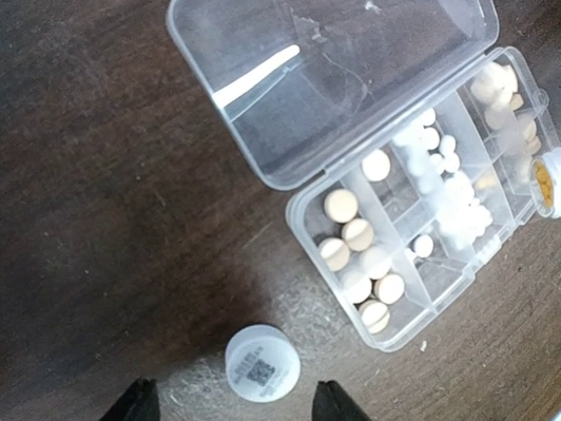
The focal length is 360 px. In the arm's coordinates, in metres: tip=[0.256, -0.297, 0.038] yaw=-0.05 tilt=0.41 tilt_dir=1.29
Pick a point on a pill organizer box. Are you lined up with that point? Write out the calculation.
Pill organizer box: pixel (318, 52)
Where the gripper would land: (230, 371)
Error right in the image: about 0.031 m
Error up in the image: about 0.112 m
Image right, in the arm's axes = (cos(yaw), sin(yaw)) = (cos(-0.05), sin(-0.05)) = (0.999, -0.050)
Image up, in the arm's axes = (-sin(yaw), cos(yaw)) = (0.050, 0.999)
Move = error right * image right + error up * image up = 0.031 * (0.999, -0.050) + 0.112 * (0.050, 0.999) = (0.037, 0.110) m
Goal = tip + move = (0.256, -0.297) + (0.037, 0.110) = (0.293, -0.187) m
Length of the move = sqrt(0.037^2 + 0.110^2) = 0.116 m
Lined up (within 0.02 m)? 0.116 >= 0.02, so no
